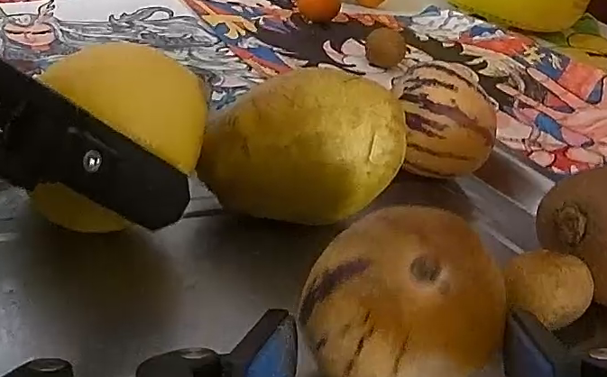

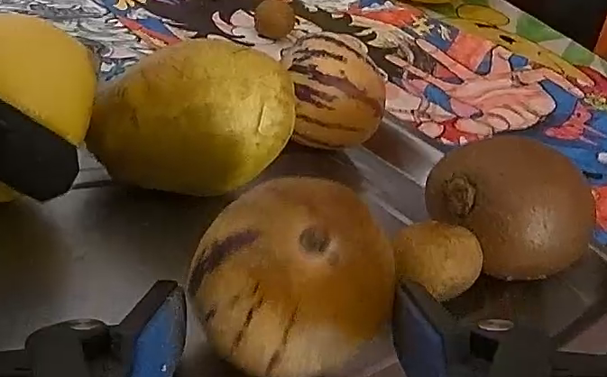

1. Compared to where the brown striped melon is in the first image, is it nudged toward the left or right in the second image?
left
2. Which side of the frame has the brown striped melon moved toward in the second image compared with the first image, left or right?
left
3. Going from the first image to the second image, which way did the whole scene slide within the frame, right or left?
left
